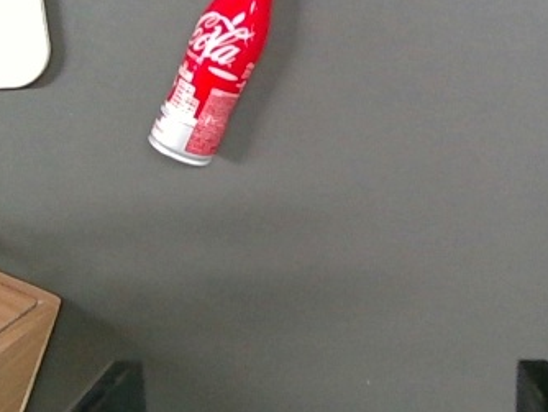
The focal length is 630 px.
What depth would a depth sensor at the camera report for the spot at (125, 146)?
Answer: approximately 55.8 cm
What depth would a depth sensor at the camera report for the spot at (87, 130)?
Answer: approximately 56.1 cm
What depth would a depth sensor at the camera report for the spot at (470, 224)?
Answer: approximately 52.2 cm
